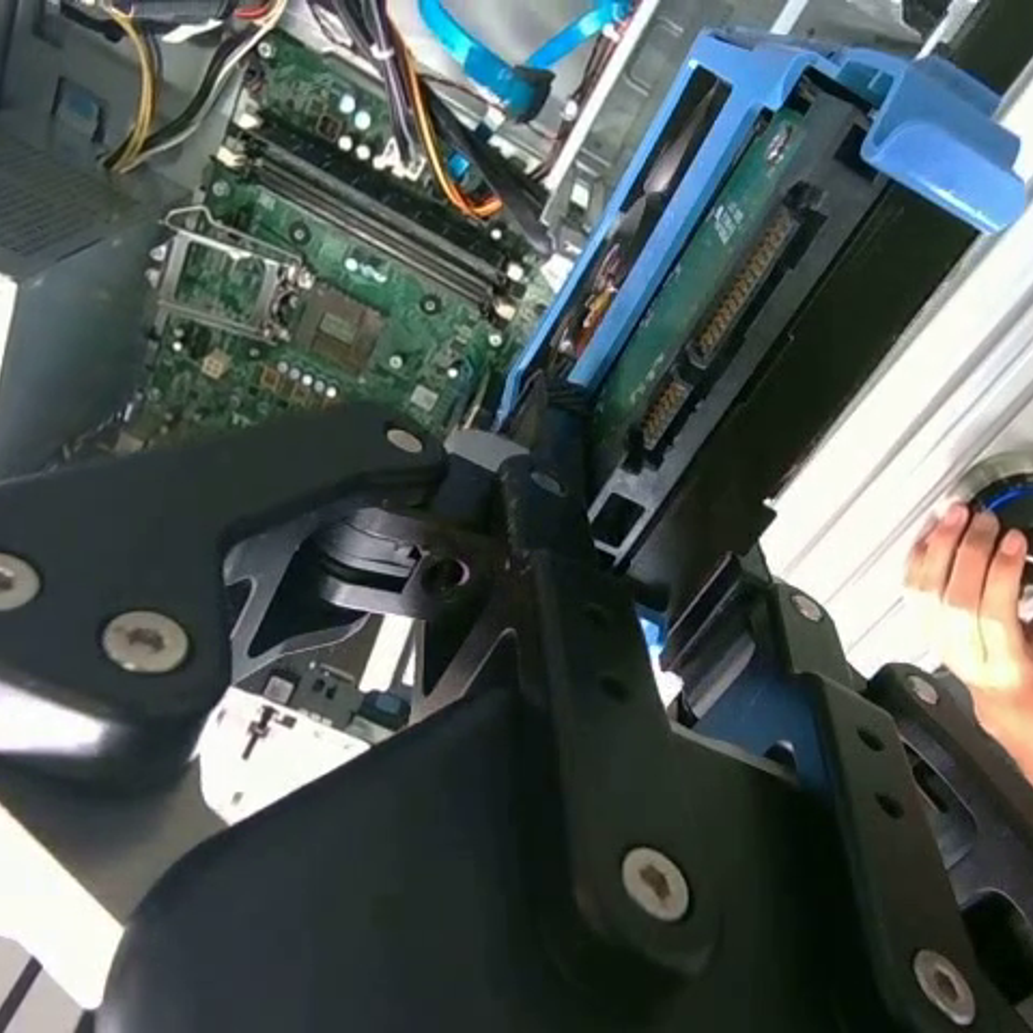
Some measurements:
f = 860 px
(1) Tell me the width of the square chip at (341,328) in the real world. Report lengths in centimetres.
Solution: 4.1 centimetres.
